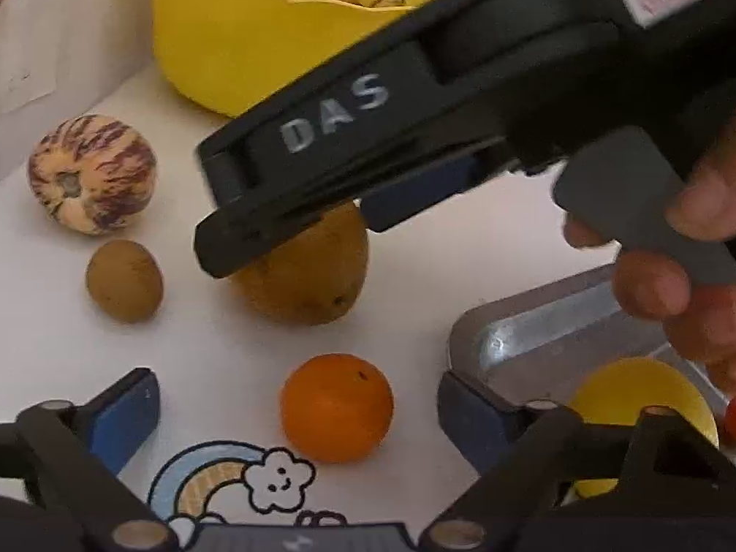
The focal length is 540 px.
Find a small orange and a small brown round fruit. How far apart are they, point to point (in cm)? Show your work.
Small orange: pixel (337, 403), depth ≈ 14.6 cm
Small brown round fruit: pixel (126, 281), depth ≈ 17.7 cm
Offset across the image ≈ 7.6 cm
Depth offset = 17.7 - 14.6 = 3.1 cm
Distance = sqrt(offset across the image^2 + depth offset^2) = sqrt(7.6^2 + 3.1^2) = 8.2 cm
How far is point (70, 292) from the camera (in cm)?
18.7
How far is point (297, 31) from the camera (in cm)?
26.5
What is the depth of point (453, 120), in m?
0.089
